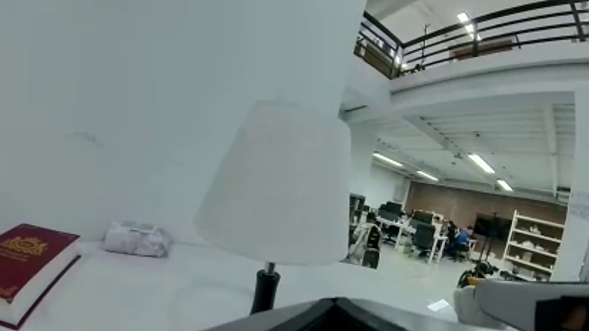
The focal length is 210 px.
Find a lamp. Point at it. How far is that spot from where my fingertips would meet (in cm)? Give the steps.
Where the fingertips would meet: at (341, 293), depth ≈ 11.0 cm
Lamp: at (283, 180), depth ≈ 21.9 cm
Ahead = object depth − fingertip depth = 21.9 − 11.0 = 10.9 cm
Right of the fingertips ≈ -5.3 cm
Down from the fingertips ≈ -6.8 cm
Straight-line distance = √(ahead² + right² + down²) = √(10.9² + (-5.3)² + (-6.8)²) = 13.9 cm
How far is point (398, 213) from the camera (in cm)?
515.8
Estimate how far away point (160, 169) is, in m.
0.52
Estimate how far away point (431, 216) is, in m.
4.94
